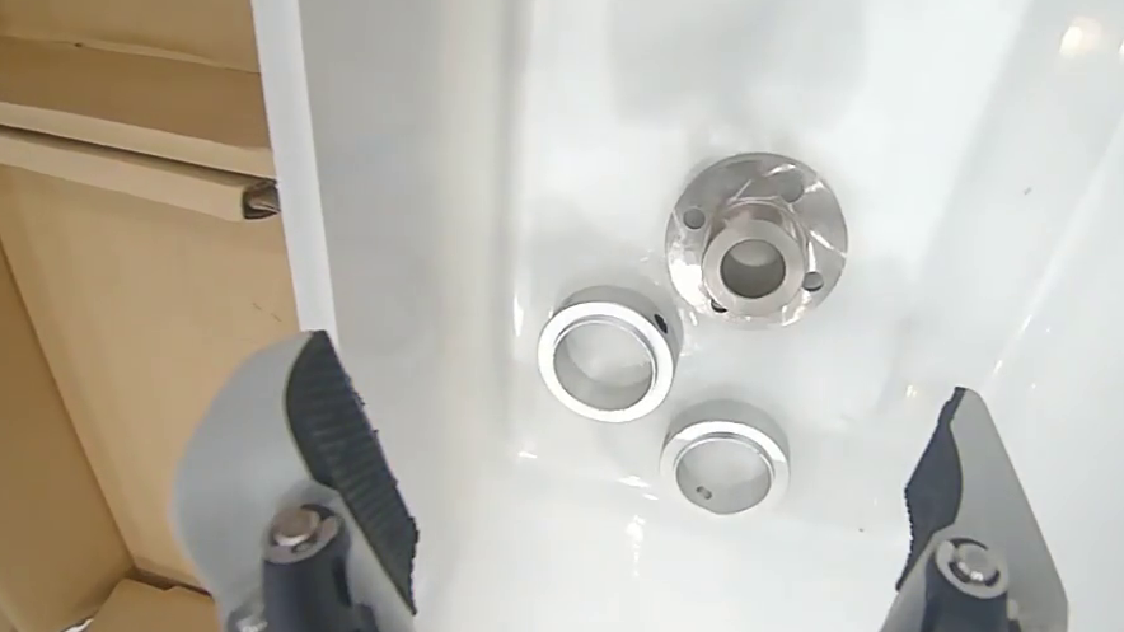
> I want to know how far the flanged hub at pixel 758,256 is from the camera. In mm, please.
182 mm
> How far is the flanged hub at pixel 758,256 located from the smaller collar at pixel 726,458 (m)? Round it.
0.09 m
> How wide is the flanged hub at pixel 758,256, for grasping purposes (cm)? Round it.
5 cm
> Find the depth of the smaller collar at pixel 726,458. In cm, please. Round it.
24 cm
